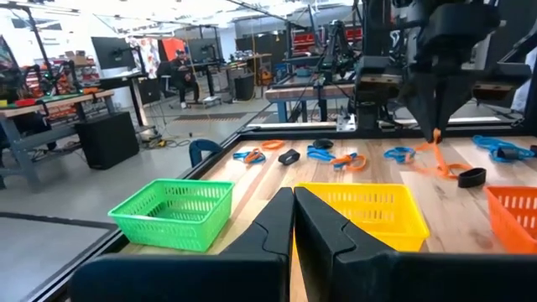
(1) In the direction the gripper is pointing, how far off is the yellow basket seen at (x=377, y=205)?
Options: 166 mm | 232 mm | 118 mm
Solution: 232 mm
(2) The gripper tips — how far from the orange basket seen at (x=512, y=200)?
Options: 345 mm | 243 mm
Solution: 345 mm
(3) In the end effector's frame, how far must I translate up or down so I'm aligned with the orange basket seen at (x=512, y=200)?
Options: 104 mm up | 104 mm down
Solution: 104 mm down
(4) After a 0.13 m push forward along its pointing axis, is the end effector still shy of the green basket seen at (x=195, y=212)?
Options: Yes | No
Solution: Yes
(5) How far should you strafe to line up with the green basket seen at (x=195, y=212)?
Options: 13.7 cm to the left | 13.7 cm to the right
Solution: 13.7 cm to the left
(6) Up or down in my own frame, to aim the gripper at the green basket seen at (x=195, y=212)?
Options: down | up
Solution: down
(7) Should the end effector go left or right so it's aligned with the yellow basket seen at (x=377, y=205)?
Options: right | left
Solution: right
